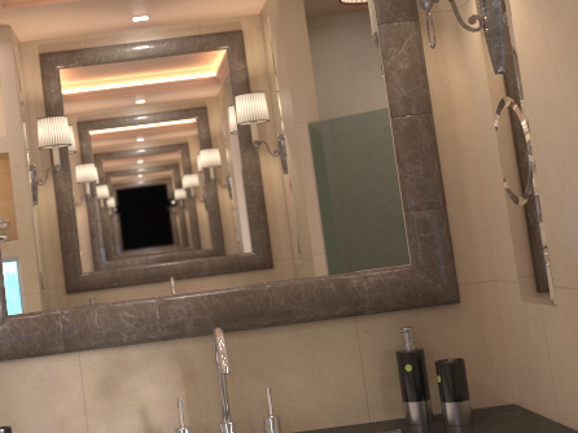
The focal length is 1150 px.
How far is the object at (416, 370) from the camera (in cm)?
255.8
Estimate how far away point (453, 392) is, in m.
2.457
